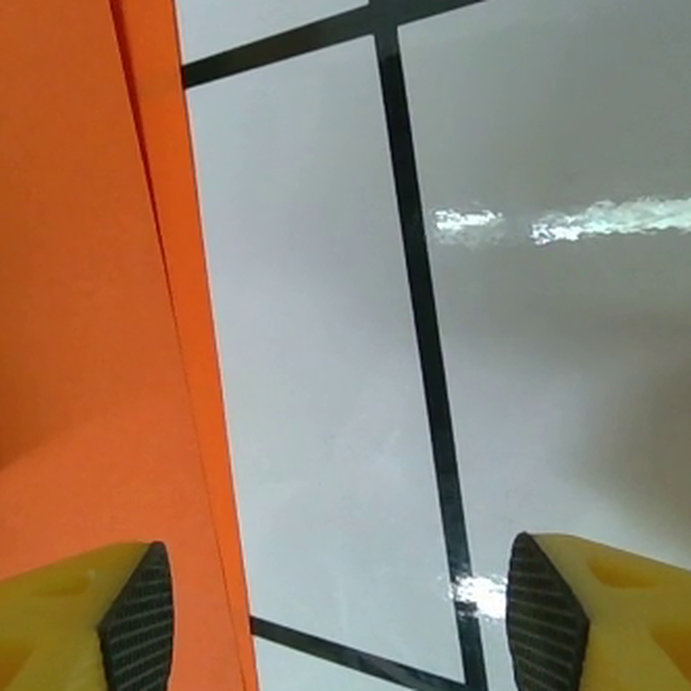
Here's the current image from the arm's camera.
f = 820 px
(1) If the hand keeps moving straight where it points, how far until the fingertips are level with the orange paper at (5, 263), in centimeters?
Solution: Roughly 8 centimeters ahead of the tips.
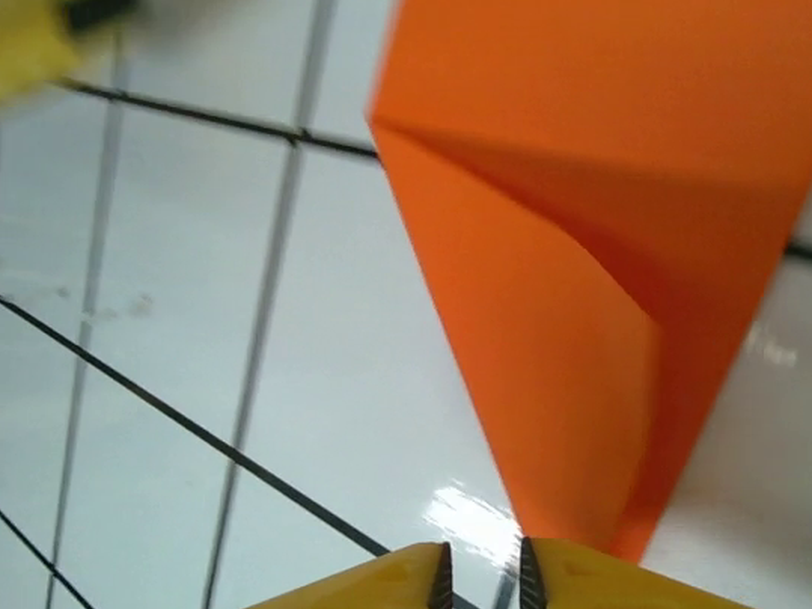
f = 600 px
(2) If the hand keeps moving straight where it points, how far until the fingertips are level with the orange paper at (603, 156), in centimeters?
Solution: Roughly 6 centimeters ahead of the tips.
